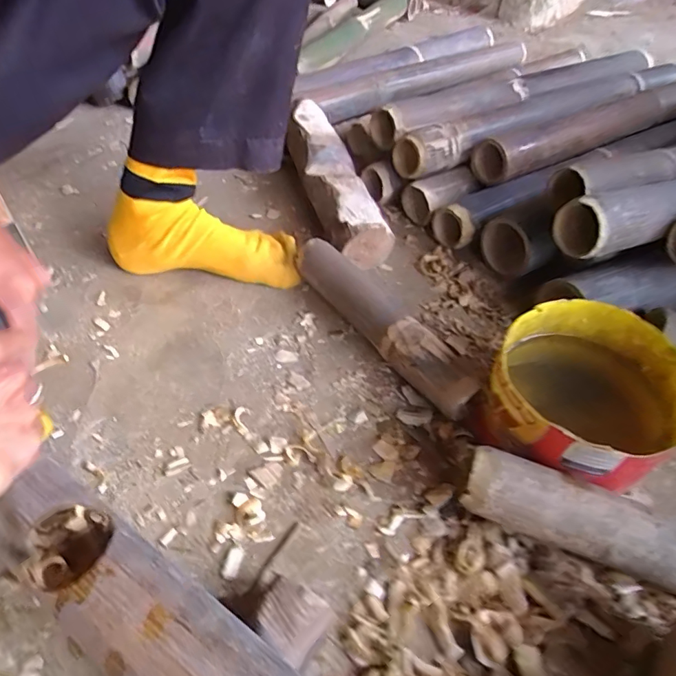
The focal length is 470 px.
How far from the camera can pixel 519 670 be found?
0.31m

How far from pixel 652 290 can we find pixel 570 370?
0.410ft

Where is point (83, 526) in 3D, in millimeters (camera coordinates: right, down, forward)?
(-172, 128, 318)

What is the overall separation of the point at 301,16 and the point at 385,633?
517 mm

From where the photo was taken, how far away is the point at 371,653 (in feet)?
1.03

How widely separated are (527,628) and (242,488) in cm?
23.1

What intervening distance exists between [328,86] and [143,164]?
1.508ft

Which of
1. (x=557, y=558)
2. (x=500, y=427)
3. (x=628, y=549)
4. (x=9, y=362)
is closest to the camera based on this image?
(x=9, y=362)

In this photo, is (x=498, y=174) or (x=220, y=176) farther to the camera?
(x=220, y=176)

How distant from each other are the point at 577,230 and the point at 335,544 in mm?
358

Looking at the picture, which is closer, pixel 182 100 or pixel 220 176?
pixel 182 100

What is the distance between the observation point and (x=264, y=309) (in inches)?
20.70

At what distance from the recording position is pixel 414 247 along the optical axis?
0.62 m

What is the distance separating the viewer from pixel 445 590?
0.34 m

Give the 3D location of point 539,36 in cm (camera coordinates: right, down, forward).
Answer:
(60.5, -90.6, 141.7)

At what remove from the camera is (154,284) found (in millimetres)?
532

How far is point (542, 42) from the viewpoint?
4.580ft

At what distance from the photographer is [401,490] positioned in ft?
1.30

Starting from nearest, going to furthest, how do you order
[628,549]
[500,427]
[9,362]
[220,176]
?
[9,362] → [628,549] → [500,427] → [220,176]

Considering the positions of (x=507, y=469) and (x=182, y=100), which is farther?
(x=182, y=100)

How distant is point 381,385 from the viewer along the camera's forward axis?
0.47 meters

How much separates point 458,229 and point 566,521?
0.37 meters

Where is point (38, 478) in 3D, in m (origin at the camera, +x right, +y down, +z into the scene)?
(-0.197, 0.093, 0.310)
